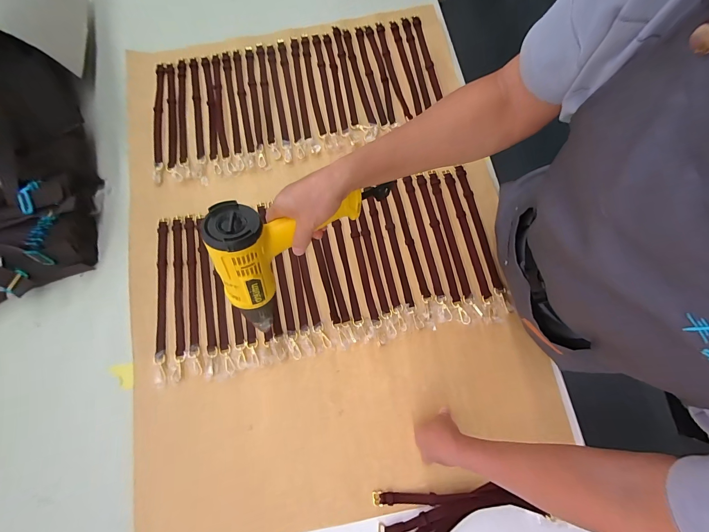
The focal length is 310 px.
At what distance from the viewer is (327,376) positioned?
0.60 m

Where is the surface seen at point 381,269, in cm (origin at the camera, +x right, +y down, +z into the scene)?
(5.6, 0.8, 64.5)

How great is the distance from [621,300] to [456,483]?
0.46 m

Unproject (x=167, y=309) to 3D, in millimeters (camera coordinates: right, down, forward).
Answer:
(-370, 86, 621)

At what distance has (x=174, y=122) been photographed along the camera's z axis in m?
0.73

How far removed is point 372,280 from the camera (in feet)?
2.10

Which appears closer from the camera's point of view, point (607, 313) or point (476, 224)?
point (607, 313)

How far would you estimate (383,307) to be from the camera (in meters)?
0.62

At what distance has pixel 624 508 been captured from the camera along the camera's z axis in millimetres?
270

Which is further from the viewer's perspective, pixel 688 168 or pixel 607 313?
pixel 607 313

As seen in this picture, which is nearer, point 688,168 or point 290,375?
point 688,168

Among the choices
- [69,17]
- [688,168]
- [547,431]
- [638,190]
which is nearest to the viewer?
[688,168]

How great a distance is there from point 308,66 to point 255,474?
2.907 ft

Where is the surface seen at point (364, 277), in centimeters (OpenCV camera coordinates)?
(2.1, 2.4, 64.4)

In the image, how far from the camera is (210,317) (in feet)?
2.04

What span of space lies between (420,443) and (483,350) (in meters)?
0.21

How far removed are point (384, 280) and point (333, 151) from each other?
1.033ft

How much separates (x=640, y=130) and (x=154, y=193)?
780 mm

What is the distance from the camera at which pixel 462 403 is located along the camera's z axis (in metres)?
0.58

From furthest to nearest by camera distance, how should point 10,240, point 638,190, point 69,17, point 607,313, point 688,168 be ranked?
point 69,17 > point 10,240 > point 607,313 > point 638,190 > point 688,168

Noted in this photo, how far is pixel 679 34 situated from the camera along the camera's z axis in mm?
172

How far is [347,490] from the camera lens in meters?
0.54

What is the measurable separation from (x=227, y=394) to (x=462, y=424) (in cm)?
43.7
